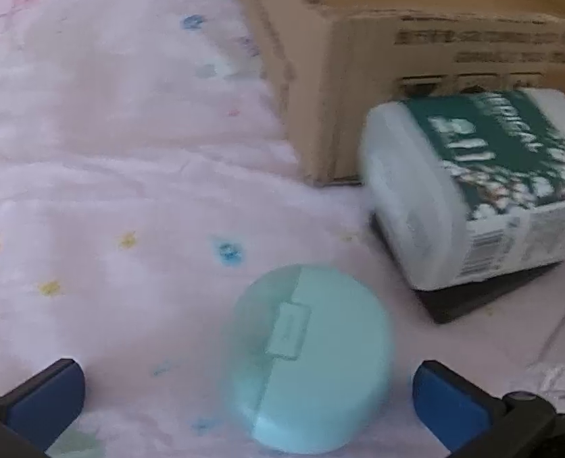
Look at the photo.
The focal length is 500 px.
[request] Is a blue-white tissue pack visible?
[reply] No.
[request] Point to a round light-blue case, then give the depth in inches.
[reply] (x=310, y=359), 5.2 inches
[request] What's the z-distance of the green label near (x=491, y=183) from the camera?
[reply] Roughly 5.4 inches.
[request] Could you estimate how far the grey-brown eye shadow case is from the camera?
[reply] I can't see the grey-brown eye shadow case here.
